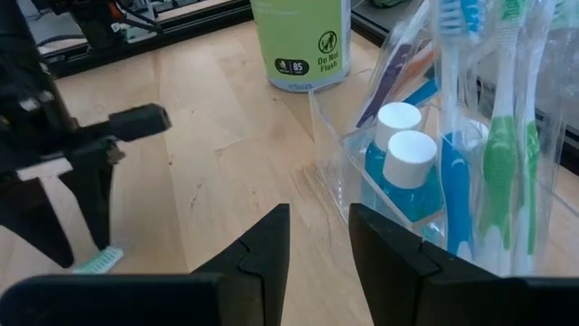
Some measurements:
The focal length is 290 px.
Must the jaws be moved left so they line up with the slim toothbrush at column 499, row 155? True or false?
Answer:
false
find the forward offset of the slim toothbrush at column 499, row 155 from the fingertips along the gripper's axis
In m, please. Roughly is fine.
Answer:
0.02
